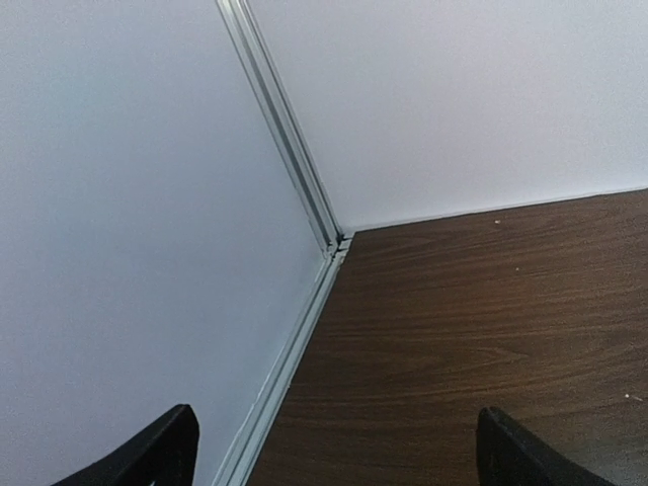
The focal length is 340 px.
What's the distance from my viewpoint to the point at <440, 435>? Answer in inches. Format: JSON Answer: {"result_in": 8.1}
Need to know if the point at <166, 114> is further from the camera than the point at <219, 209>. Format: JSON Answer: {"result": false}
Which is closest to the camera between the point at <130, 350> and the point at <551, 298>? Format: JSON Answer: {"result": "point at <130, 350>"}
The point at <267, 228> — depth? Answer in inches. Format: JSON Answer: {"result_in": 15.6}
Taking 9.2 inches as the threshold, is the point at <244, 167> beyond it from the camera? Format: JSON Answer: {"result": true}
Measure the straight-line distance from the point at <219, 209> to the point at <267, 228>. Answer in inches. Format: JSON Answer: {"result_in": 3.2}
